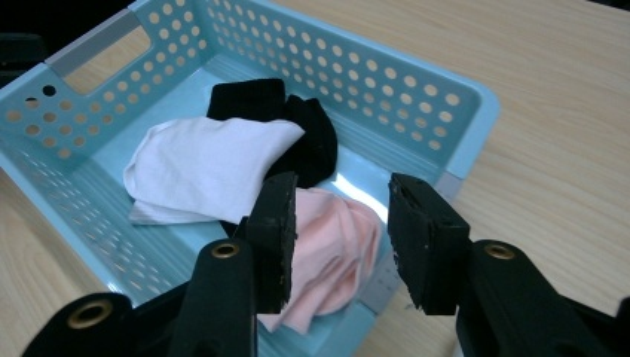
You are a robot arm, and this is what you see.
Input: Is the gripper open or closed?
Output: Open
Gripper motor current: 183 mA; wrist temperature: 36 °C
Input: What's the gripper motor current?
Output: 183 mA
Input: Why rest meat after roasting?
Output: Resting lets the juices settle back through the meat, so less runs out when it's carved.
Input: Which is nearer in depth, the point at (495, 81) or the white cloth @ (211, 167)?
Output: The white cloth @ (211, 167) is the nearer one.
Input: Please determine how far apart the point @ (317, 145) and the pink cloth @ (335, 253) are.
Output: About 0.087 m, straight-line.
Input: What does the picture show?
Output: A black gripper is held over a light blue plastic basket with white, black and pink fabric items in it.
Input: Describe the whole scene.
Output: A light blue basket with round holes in its sides sits on a light wood-grain surface. Inside it are soft fabric items in white, black and pink. Two black gripper fingers reach in from the bottom of the view.
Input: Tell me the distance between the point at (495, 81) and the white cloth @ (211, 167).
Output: Looks like 0.265 m.
